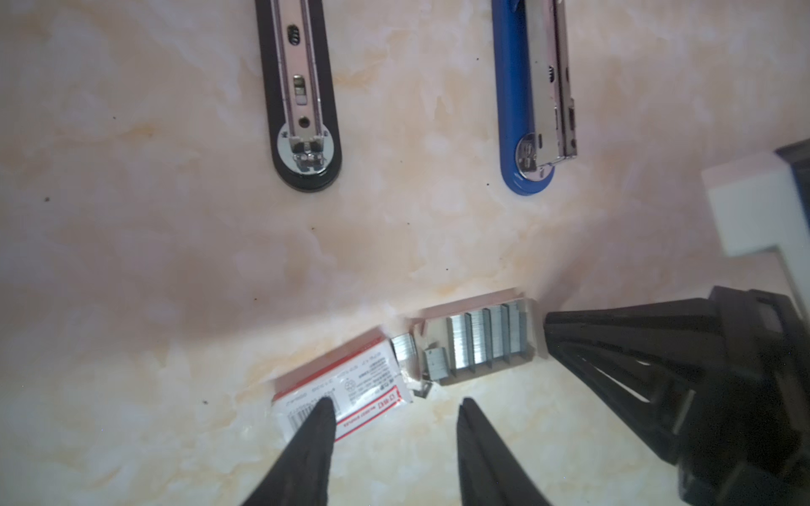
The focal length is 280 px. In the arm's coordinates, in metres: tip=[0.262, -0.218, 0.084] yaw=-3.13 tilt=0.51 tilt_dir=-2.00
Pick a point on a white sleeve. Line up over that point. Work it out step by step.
White sleeve: pixel (364, 385)
Spot straight below the gripper: (364, 348)
Error right in the image ≈ 0.000 m
Error up in the image ≈ -0.019 m
Image right, in the arm's axes = (cos(yaw), sin(yaw)) = (cos(-3.13), sin(-3.13)) = (-1.000, -0.012)
Image up, in the arm's axes = (-sin(yaw), cos(yaw)) = (0.012, -1.000)
Move = error right × image right + error up × image up = 0.000 × (-1.000, -0.012) + (-0.019) × (0.012, -1.000) = (0.000, 0.019) m
Goal = tip + move = (0.262, -0.218) + (0.000, 0.019) = (0.262, -0.199) m
Length of the move = √(0.000² + 0.019²) = 0.019 m
Lined up already (within 0.02 m)? 0.019 < 0.02, so yes
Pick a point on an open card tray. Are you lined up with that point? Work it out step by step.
Open card tray: pixel (473, 305)
Spot straight below the gripper: (364, 348)
Error right in the image ≈ 0.073 m
Error up in the image ≈ 0.018 m
Image right, in the arm's axes = (cos(yaw), sin(yaw)) = (cos(-3.13), sin(-3.13)) = (-1.000, -0.012)
Image up, in the arm's axes = (-sin(yaw), cos(yaw)) = (0.012, -1.000)
Move = error right × image right + error up × image up = 0.073 × (-1.000, -0.012) + 0.018 × (0.012, -1.000) = (-0.073, -0.019) m
Goal = tip + move = (0.262, -0.218) + (-0.073, -0.019) = (0.189, -0.237) m
Length of the move = √((-0.073)² + (-0.019)²) = 0.075 m
Lined up (within 0.02 m)? 0.075 ≥ 0.02, so no
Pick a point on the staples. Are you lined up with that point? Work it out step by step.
Staples: pixel (486, 340)
Spot straight below the gripper: (364, 348)
Error right in the image ≈ 0.080 m
Error up in the image ≈ -0.003 m
Image right, in the arm's axes = (cos(yaw), sin(yaw)) = (cos(-3.13), sin(-3.13)) = (-1.000, -0.012)
Image up, in the arm's axes = (-sin(yaw), cos(yaw)) = (0.012, -1.000)
Move = error right × image right + error up × image up = 0.080 × (-1.000, -0.012) + (-0.003) × (0.012, -1.000) = (-0.080, 0.002) m
Goal = tip + move = (0.262, -0.218) + (-0.080, 0.002) = (0.182, -0.216) m
Length of the move = √((-0.080)² + 0.002²) = 0.080 m
Lined up (within 0.02 m)? 0.080 ≥ 0.02, so no
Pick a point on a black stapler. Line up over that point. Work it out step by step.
Black stapler: pixel (300, 87)
Spot straight below the gripper: (364, 348)
Error right in the image ≈ -0.032 m
Error up in the image ≈ 0.121 m
Image right, in the arm's axes = (cos(yaw), sin(yaw)) = (cos(-3.13), sin(-3.13)) = (-1.000, -0.012)
Image up, in the arm's axes = (-sin(yaw), cos(yaw)) = (0.012, -1.000)
Move = error right × image right + error up × image up = -0.032 × (-1.000, -0.012) + 0.121 × (0.012, -1.000) = (0.033, -0.121) m
Goal = tip + move = (0.262, -0.218) + (0.033, -0.121) = (0.295, -0.339) m
Length of the move = √(0.033² + (-0.121)²) = 0.125 m
Lined up already (within 0.02 m)? 0.125 ≥ 0.02, so no
